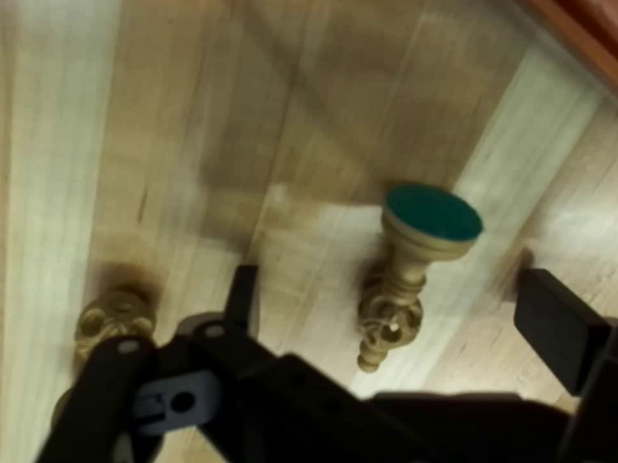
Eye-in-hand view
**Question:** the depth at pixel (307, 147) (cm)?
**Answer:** 13.7 cm.

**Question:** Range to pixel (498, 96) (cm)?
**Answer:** 12.7 cm.

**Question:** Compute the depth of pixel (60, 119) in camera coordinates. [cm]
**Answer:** 13.7 cm.

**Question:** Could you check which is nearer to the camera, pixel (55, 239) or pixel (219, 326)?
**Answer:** Pixel (219, 326).

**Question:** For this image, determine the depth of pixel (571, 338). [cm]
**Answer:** 13.0 cm.

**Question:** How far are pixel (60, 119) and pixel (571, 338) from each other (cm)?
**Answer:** 15.7 cm.

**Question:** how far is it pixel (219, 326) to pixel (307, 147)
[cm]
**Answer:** 5.7 cm.

